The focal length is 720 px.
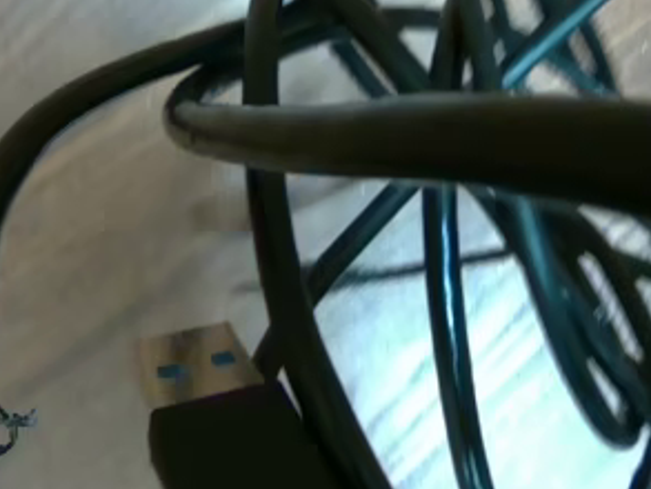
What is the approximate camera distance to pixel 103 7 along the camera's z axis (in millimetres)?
263

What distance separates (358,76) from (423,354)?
12.6cm

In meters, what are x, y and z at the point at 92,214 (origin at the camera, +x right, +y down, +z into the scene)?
(-0.093, -0.012, 0.285)

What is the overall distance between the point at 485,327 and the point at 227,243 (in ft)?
0.40

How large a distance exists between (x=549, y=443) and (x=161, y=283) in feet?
0.65

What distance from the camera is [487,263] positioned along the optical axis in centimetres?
31.7

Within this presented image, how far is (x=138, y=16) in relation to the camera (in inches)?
10.45

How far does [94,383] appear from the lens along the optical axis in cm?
30.7

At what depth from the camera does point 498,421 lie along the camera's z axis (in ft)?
1.12

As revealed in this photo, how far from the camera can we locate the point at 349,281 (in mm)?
310

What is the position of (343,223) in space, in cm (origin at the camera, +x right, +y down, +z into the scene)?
(0.7, -0.9, 30.2)

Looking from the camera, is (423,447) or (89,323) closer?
(89,323)

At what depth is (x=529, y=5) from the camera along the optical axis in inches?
11.27

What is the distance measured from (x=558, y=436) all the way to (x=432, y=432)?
6.3 centimetres

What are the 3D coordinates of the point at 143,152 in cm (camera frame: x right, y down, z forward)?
(-7.1, -3.6, 28.1)

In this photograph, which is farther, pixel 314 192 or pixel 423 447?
pixel 423 447

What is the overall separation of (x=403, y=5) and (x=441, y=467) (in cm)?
21.1

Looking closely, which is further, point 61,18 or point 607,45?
point 607,45

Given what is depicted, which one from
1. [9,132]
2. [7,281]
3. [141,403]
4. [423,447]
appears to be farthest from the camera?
[423,447]

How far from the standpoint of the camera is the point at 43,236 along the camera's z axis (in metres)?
0.28

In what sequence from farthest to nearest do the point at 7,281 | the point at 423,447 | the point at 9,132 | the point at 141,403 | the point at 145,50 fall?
1. the point at 423,447
2. the point at 141,403
3. the point at 7,281
4. the point at 145,50
5. the point at 9,132

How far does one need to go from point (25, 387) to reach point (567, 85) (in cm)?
25.9

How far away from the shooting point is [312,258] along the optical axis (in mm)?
304
